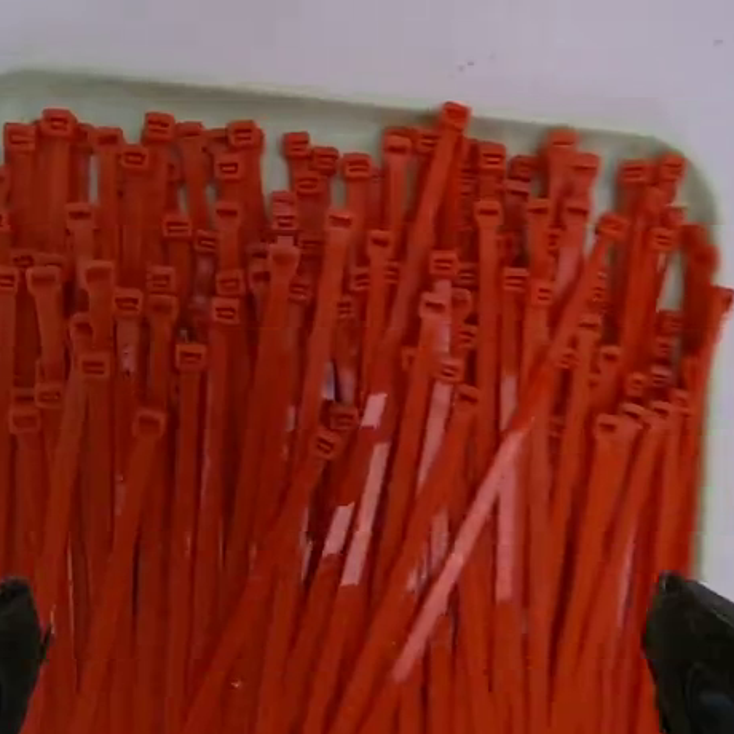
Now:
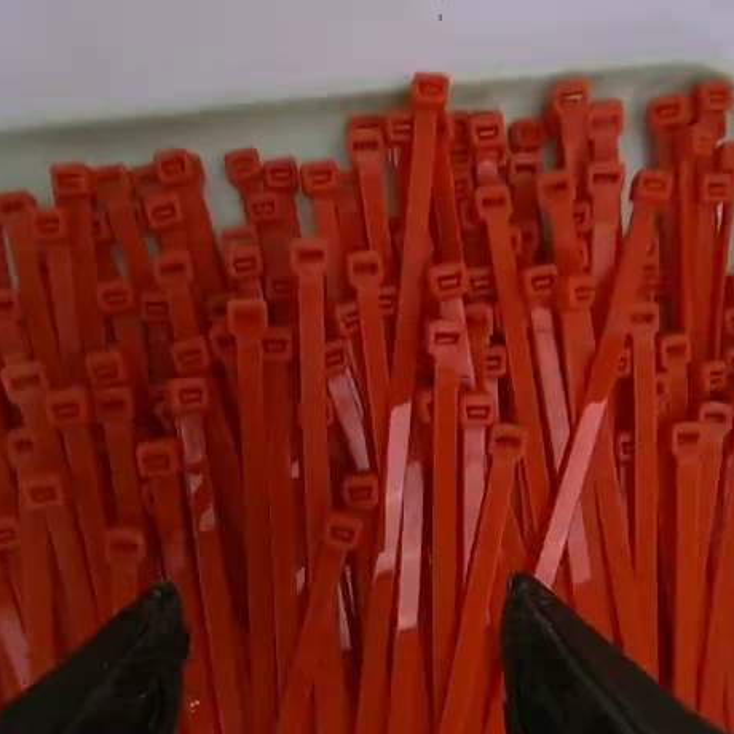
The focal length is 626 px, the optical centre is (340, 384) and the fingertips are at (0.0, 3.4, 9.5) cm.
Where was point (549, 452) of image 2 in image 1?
[498, 414]
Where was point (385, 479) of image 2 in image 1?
[365, 409]
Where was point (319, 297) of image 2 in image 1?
[342, 256]
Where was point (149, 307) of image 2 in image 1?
[201, 240]
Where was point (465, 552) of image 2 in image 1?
[418, 481]
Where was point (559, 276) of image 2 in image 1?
[529, 279]
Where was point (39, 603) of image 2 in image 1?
[66, 458]
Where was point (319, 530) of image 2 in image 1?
[306, 439]
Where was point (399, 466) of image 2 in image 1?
[379, 401]
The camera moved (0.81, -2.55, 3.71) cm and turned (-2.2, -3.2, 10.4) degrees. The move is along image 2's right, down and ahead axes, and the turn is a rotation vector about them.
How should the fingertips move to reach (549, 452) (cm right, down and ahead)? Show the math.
In image 1: (498, 414)
Lens distortion: small
With the camera's turn undone = (498, 414) rotated by (2.2, 3.2, -10.4) degrees = (536, 358)
Parallax in y = 358 - 452 = -94 px
Pixels from centre = 358 - 384 = -26 px
Depth = (focal length * move down - pixels from centre * move ahead) / parallax = (626 * (-2.55) - (-26) * 3.71) / (-94) = (-1596.3 - (-96.46)) / (-94) = -1499.84 / (-94) = 16.0 cm
Right of the camera = (x - centre x) * depth / focal length = (549 - 340) * 16.0 / 626 = 5.3 cm
Down from the camera = (y - centre y) * depth / focal length = (452 - 384) * 16.0 / 626 = 1.7 cm
From the fingertips = (right, down, depth) - fingertips = (5.3, 1.7, 16.0) - (0.0, 3.4, 9.5) = (5.3, -1.7, 6.5) cm
Between the fingers? no
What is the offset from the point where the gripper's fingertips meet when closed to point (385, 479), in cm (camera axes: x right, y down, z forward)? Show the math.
In image 1: (365, 409)
Lens distortion: small
With the camera's turn undone = (365, 409) rotated by (2.2, 3.2, -10.4) degrees = (402, 377)
Parallax in y = 377 - 479 = -102 px
Pixels from centre = 377 - 384 = -7 px
Depth = (focal length * move down - pixels from centre * move ahead) / parallax = (626 * (-2.55) - (-7) * 3.71) / (-102) = (-1596.3 - (-25.97)) / (-102) = -1570.33 / (-102) = 15.4 cm
Right of the camera = (x - centre x) * depth / focal length = (385 - 340) * 15.4 / 626 = 1.1 cm
Down from the camera = (y - centre y) * depth / focal length = (479 - 384) * 15.4 / 626 = 2.3 cm
From the fingertips = (right, down, depth) - fingertips = (1.1, 2.3, 15.4) - (0.0, 3.4, 9.5) = (1.1, -1.1, 5.9) cm
Between the fingers? no
